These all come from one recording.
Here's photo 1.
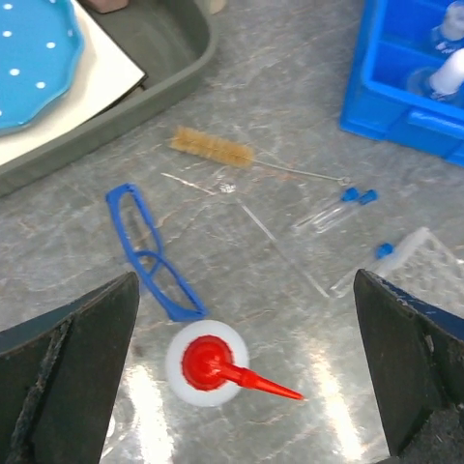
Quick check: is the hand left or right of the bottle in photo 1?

left

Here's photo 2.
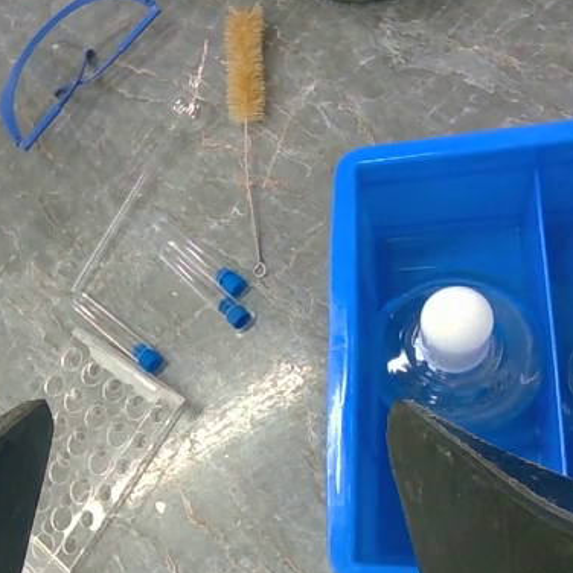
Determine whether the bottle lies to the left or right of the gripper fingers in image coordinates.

right

